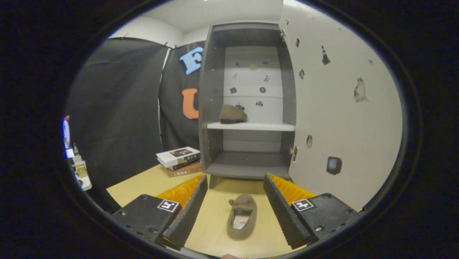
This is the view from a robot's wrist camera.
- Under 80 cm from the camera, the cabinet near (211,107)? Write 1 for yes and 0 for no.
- 1
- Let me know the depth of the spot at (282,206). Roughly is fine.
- around 7 cm
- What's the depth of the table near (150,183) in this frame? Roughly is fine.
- around 46 cm
